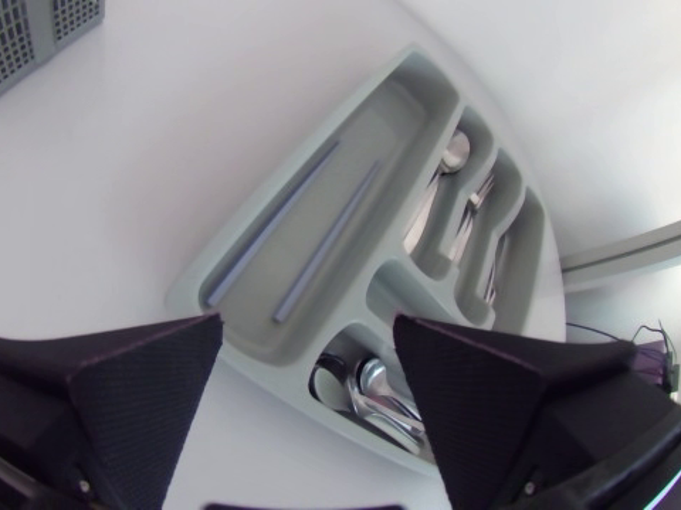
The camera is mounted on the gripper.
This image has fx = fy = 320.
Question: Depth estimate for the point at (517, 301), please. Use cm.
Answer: 32.1 cm

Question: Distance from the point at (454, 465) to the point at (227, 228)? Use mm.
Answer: 156 mm

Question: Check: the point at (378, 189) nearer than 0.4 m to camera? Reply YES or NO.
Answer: YES

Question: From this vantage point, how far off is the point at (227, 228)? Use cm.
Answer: 17.1 cm

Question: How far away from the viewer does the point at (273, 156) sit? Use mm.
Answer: 240 mm

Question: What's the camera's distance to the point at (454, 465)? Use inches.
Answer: 2.6 in

